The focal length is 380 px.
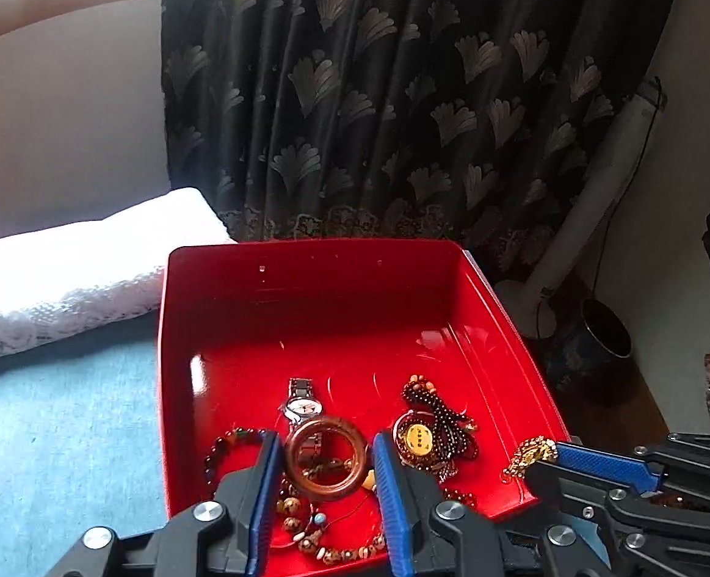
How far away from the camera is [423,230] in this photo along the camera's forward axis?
114.9 centimetres

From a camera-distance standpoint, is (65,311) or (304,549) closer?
(304,549)

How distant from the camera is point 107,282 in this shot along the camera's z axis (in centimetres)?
24.7

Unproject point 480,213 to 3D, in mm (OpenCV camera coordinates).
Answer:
(373, -230, 1061)

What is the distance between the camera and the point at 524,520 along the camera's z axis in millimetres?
226

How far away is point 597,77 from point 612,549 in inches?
43.76

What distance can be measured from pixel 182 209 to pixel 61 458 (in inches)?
9.91

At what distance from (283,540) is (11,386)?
248 mm

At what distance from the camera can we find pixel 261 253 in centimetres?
28.2

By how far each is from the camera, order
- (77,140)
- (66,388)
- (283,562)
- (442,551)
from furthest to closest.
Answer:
1. (77,140)
2. (66,388)
3. (283,562)
4. (442,551)

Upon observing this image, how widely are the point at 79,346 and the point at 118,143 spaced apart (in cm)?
66.0

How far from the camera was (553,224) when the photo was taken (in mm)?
1143

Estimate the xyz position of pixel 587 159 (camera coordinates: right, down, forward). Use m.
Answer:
(0.720, -0.426, 0.954)

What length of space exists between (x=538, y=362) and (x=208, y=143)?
44.24 inches

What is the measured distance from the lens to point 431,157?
981 millimetres

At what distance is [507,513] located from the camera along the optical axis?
177mm

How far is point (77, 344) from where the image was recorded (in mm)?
244

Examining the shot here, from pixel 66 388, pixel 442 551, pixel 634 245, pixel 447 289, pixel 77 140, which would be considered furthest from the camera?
pixel 634 245

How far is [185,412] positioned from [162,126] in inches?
27.30

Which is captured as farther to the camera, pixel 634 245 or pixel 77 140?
pixel 634 245

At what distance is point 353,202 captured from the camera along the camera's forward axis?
3.115 feet

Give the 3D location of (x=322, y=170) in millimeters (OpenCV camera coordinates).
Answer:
(-68, -264, 806)

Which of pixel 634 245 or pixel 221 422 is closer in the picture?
pixel 221 422
